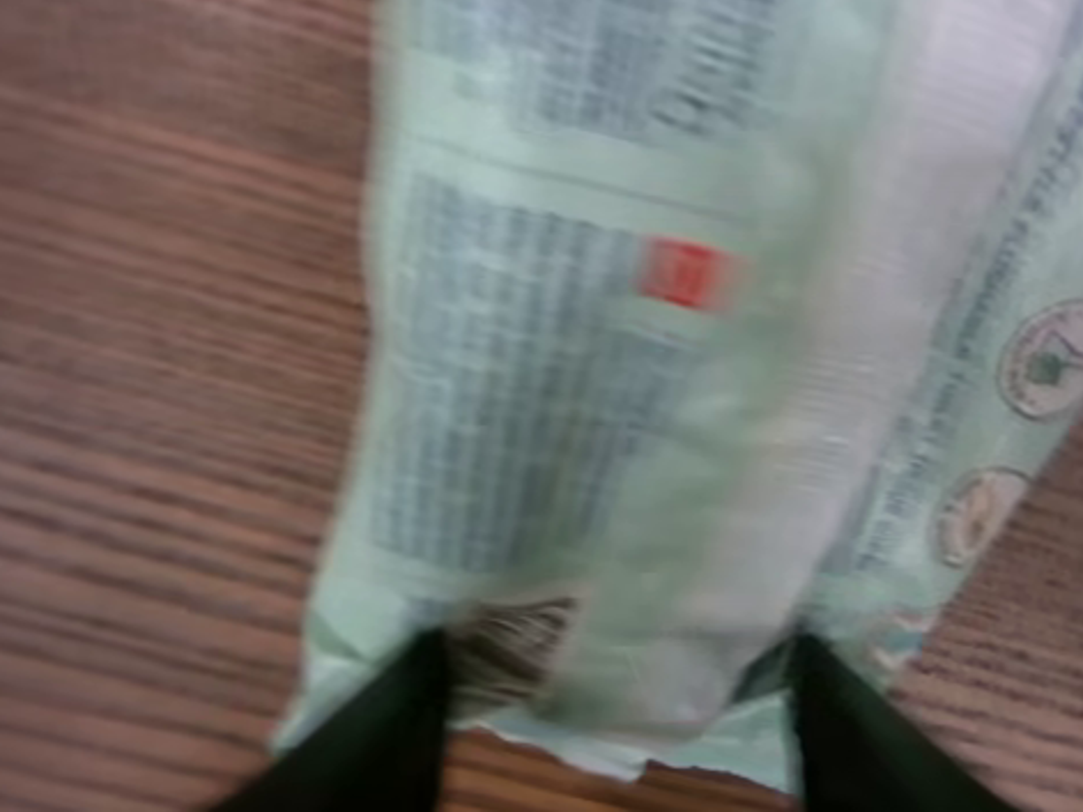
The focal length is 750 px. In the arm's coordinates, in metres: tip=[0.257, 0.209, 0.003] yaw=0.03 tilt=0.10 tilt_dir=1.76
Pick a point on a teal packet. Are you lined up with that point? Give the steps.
Teal packet: at (778, 212)
Spot straight below the gripper: (619, 670)
Offset right in the image ≈ 0.015 m
Offset up in the image ≈ 0.058 m
Image right, in the arm's axes = (cos(yaw), sin(yaw)) = (cos(0.03), sin(0.03)) = (1.000, 0.030)
Image up, in the arm's axes = (-sin(yaw), cos(yaw)) = (-0.030, 1.000)
Move = offset right × image right + offset up × image up = 0.015 × (1.000, 0.030) + 0.058 × (-0.030, 1.000) = (0.013, 0.058) m
Goal = tip + move = (0.257, 0.209) + (0.013, 0.058) = (0.270, 0.267) m
Distance to move = √(0.013² + 0.058²) = 0.059 m
Lined up (within 0.02 m)? 0.059 ≥ 0.02, so no
